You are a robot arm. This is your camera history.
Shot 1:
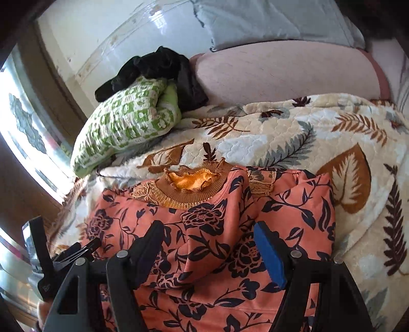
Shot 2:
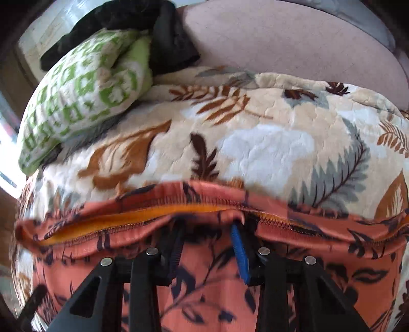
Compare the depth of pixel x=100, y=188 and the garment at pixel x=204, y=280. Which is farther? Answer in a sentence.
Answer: Pixel x=100, y=188 is more distant.
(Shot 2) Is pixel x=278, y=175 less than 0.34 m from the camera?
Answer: yes
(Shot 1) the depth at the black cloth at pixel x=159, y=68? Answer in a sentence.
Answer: Its depth is about 0.415 m.
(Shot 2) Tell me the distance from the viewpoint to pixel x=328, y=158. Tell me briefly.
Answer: 0.139 m, roughly.
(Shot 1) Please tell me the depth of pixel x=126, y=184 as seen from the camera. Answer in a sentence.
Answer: The camera is 0.383 m from pixel x=126, y=184.
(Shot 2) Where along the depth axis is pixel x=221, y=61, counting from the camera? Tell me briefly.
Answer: Looks like 0.218 m.
